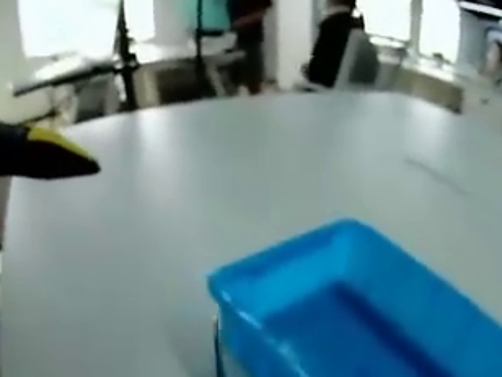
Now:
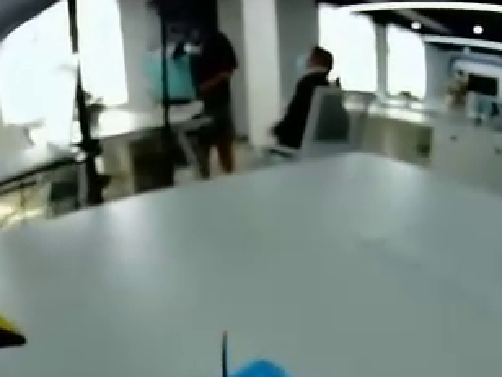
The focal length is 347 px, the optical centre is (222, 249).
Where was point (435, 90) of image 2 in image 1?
[468, 56]
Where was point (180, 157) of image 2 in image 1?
[209, 90]
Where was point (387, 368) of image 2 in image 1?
[445, 260]
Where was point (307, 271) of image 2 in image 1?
[358, 173]
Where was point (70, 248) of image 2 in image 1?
[110, 143]
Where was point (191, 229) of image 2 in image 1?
[237, 131]
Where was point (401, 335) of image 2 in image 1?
[454, 236]
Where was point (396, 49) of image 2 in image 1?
[431, 11]
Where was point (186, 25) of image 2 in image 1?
out of view
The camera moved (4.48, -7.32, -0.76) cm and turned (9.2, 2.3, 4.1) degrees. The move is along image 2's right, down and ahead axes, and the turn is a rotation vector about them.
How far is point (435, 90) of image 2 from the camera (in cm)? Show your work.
Same point in image 1: (468, 56)
Lens distortion: too large to triangulate
Depth ≈ 491.2 cm
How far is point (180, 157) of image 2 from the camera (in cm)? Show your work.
Same point in image 1: (209, 90)
Lens distortion: too large to triangulate
Depth ≈ 248.7 cm
